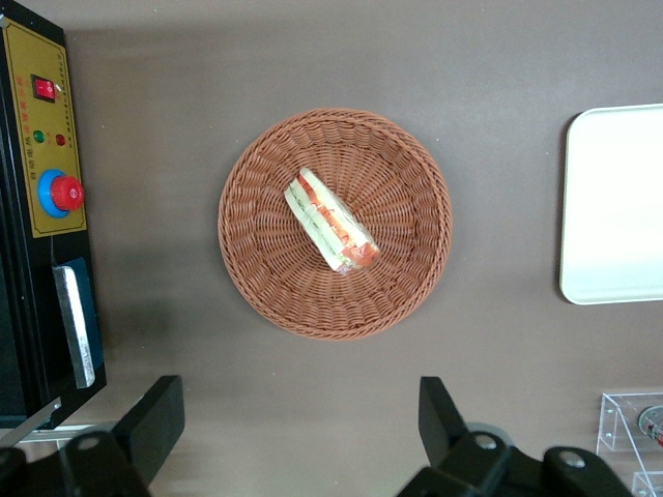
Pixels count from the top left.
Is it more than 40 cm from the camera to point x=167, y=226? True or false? True
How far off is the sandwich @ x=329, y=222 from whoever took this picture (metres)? About 0.458 m from the camera.
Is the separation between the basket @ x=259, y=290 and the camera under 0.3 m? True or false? False
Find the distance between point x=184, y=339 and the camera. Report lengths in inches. Maybe 23.7 in.
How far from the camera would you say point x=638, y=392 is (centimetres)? About 60.5 cm.
